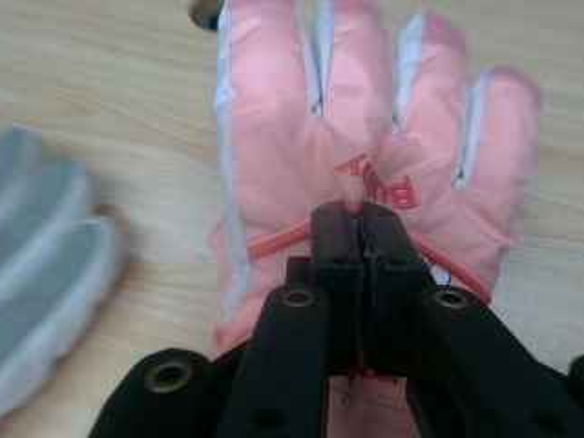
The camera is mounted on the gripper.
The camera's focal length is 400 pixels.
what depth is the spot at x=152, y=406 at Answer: 5.3cm
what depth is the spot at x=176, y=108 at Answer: 21.9cm
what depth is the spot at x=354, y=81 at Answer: 14.3cm
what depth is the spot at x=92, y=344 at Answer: 16.2cm
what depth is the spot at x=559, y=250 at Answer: 16.3cm
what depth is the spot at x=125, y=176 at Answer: 20.0cm
